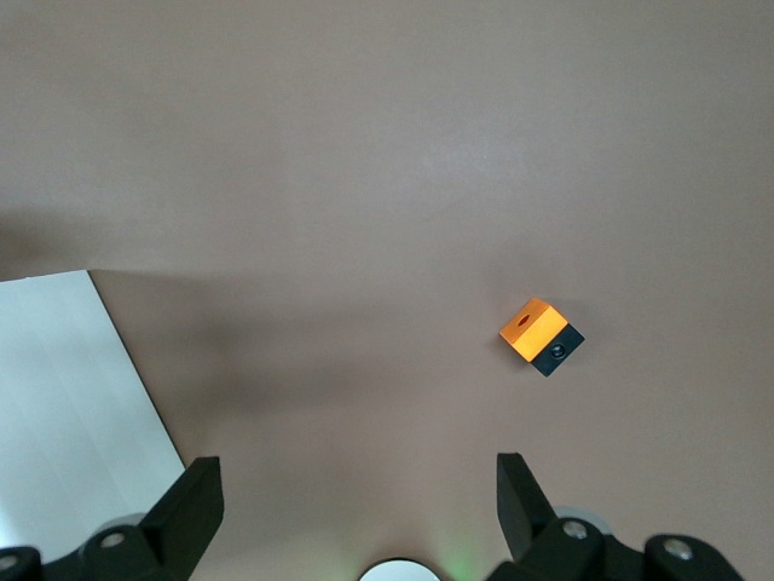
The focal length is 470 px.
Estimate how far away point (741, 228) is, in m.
0.64
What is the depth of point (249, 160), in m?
0.64
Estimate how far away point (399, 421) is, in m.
0.69
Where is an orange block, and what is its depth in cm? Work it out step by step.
Location: (538, 321)
Edges: (513, 348), (553, 308)
Size in the image = sqrt((553 - 513)^2 + (348 - 308)^2) = 57 px
Actual size ≈ 7.1 cm
Depth = focal length * actual size / size in the image = 470 * 7.1 / 57 = 58.5 cm
